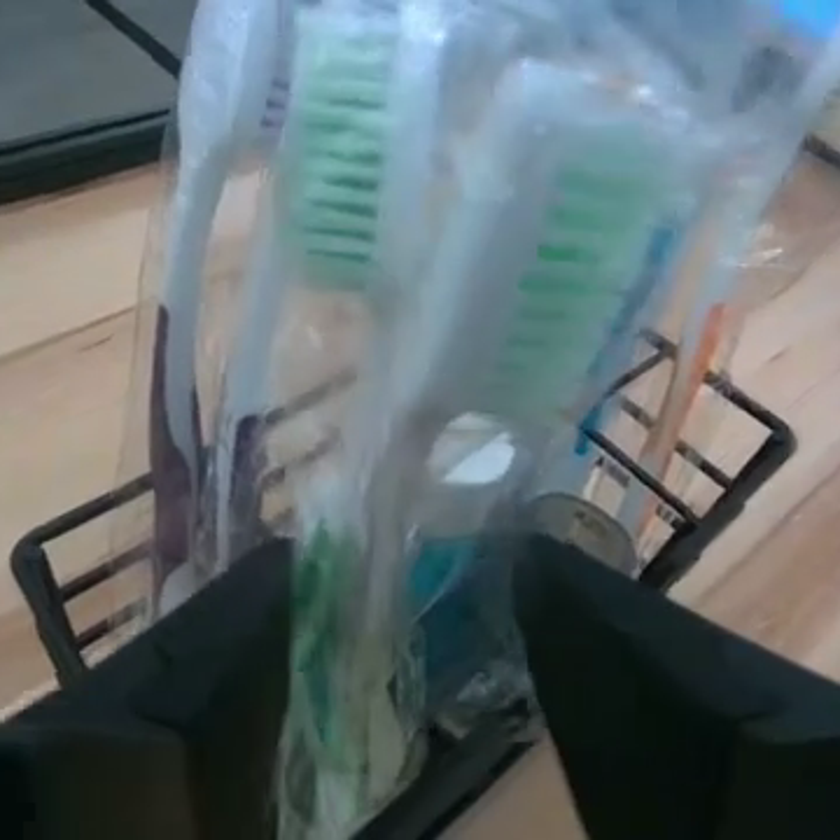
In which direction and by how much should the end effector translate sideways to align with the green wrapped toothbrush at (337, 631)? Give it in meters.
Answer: About 0.011 m left.
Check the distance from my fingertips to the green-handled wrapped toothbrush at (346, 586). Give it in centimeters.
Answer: approx 1.6 cm
